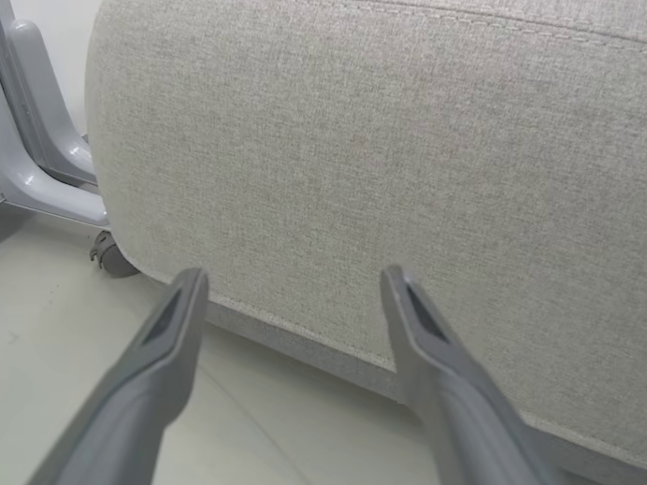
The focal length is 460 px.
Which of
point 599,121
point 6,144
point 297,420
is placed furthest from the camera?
point 6,144

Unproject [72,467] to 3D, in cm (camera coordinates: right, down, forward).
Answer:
(-3.4, 3.0, 5.9)

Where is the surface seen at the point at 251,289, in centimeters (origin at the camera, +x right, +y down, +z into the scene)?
(-5.2, 3.4, 33.1)

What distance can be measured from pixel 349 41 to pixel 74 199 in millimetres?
445

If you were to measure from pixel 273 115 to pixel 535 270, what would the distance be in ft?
0.513

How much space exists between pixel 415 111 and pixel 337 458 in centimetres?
30.6

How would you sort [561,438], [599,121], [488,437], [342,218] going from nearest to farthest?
[488,437] → [599,121] → [342,218] → [561,438]

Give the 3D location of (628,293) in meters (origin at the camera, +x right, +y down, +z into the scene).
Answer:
(0.143, 0.024, 0.216)

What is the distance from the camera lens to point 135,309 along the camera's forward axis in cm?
50.4

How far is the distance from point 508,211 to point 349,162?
0.082 m

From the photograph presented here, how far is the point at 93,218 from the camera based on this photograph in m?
0.522

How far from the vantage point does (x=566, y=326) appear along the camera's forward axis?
0.240m

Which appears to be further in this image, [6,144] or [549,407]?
[6,144]

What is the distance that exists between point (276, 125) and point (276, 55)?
3.5cm

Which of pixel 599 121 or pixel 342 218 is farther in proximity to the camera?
pixel 342 218

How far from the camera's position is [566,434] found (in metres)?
0.284

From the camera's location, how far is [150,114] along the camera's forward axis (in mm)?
284

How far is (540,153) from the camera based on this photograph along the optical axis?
0.204 m

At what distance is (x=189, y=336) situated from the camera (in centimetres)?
8.8

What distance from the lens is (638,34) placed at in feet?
0.620

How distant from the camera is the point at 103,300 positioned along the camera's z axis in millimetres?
512

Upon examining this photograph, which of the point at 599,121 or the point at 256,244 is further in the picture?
the point at 256,244

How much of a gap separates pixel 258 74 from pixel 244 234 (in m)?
0.104
